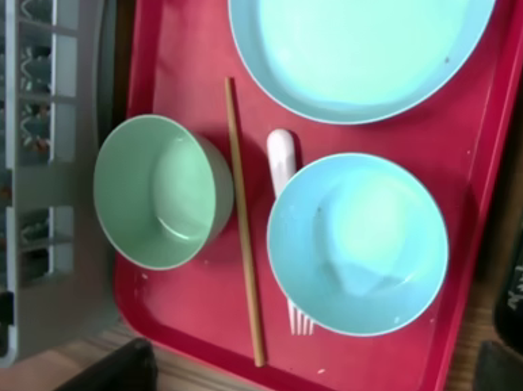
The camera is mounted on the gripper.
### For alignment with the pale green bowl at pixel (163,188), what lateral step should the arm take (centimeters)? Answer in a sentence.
The lateral move that lines the hand up with the pale green bowl at pixel (163,188) is 13.5 centimeters to the left.

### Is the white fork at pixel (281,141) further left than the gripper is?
Yes

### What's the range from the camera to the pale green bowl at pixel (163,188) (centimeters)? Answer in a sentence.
The pale green bowl at pixel (163,188) sits 38.8 centimeters from the camera.

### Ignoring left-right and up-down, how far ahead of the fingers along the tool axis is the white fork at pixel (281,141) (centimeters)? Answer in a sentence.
The approach depth from the fingertips to the white fork at pixel (281,141) is about 24.6 centimeters.

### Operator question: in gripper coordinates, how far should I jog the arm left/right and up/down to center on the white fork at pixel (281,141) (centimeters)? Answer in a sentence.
To line the gripper up with the white fork at pixel (281,141) in its own frame, it should move 2.6 centimeters to the left and 2.7 centimeters down.

